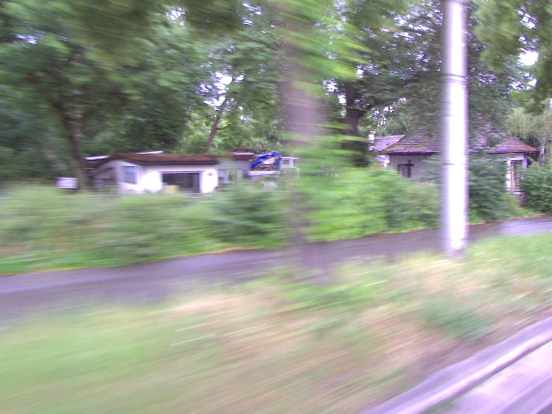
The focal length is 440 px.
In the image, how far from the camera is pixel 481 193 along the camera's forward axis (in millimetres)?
13171

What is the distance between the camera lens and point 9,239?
262 inches

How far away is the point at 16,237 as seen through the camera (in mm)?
6746

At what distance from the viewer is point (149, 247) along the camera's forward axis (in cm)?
685

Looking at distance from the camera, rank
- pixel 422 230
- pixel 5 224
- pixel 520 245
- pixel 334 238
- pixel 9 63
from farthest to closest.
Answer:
pixel 9 63
pixel 422 230
pixel 334 238
pixel 520 245
pixel 5 224

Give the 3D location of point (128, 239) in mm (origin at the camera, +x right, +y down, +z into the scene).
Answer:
(-2196, 456, 6778)

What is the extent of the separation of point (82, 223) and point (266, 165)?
98.8 ft

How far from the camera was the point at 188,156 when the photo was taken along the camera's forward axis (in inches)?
779

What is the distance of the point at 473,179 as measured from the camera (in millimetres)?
12686

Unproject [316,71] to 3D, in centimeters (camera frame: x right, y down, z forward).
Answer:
(35, -114, 375)

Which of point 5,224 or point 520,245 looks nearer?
point 5,224

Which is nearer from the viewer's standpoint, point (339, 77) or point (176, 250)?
point (339, 77)

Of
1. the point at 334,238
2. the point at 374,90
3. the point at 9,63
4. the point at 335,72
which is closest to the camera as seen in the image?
the point at 335,72

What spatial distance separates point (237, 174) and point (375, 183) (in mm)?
15541

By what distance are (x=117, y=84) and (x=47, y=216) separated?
10.3 meters

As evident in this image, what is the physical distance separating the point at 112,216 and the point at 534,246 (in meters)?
6.79

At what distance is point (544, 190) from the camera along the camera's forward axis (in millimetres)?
15621

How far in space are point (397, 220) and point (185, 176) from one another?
14005mm

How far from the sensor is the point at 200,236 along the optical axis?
7866 mm

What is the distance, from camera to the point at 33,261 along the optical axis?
640cm

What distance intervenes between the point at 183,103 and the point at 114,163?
5676 millimetres

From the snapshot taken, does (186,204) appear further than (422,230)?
No

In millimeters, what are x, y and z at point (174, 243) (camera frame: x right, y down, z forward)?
(-1647, 563, 7337)
